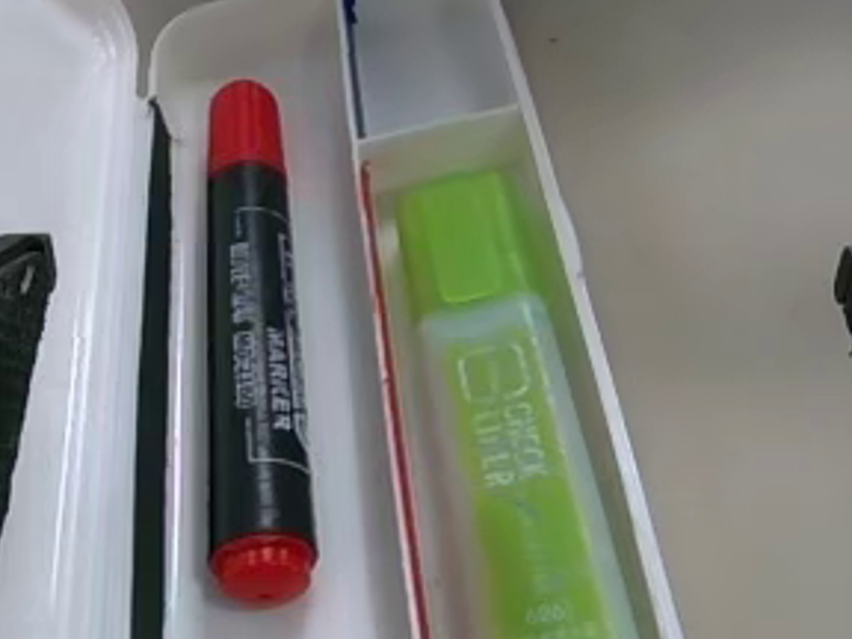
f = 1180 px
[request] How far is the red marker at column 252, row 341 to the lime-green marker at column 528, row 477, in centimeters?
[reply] approximately 5.8 centimeters
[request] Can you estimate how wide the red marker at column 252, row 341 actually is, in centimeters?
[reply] approximately 1.7 centimeters
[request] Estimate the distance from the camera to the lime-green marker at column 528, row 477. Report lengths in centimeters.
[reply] approximately 20.1 centimeters
